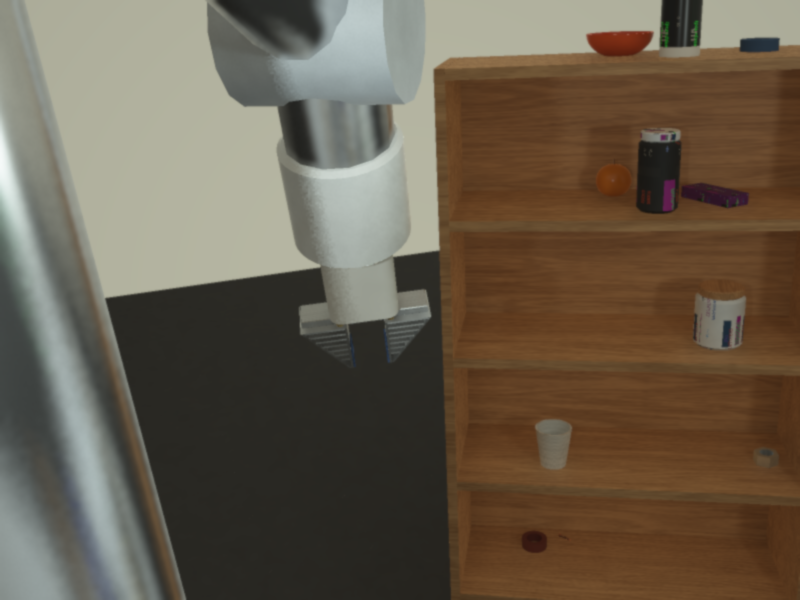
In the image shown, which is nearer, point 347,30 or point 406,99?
point 347,30

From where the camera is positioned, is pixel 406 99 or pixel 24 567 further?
pixel 406 99

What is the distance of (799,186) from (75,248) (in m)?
1.578

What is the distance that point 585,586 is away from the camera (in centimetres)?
171.9

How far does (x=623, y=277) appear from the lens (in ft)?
5.577

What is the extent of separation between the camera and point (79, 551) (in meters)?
0.272

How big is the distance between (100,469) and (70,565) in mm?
32

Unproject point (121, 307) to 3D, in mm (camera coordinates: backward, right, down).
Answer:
(-4278, -1342, 36)

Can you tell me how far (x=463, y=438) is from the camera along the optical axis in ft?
5.745

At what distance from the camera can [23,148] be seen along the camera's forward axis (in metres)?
0.229

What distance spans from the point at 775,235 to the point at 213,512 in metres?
1.672

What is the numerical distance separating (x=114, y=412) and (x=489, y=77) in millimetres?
1200

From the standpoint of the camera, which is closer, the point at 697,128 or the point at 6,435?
the point at 6,435

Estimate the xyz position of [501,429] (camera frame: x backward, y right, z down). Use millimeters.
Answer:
(-1821, 208, 266)

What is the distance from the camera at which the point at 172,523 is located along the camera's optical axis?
247.5cm

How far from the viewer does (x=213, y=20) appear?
0.440 m

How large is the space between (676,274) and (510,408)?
16.87 inches

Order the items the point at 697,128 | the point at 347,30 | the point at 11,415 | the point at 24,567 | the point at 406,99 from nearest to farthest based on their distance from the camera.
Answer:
the point at 11,415
the point at 24,567
the point at 347,30
the point at 406,99
the point at 697,128

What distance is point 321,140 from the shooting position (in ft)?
1.573

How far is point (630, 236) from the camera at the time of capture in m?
1.672

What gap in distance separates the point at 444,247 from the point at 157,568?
3.977 feet

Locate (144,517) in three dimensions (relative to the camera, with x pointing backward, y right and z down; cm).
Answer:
(-29.2, -8.4, 7.2)

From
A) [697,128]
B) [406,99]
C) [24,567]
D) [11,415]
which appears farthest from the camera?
[697,128]
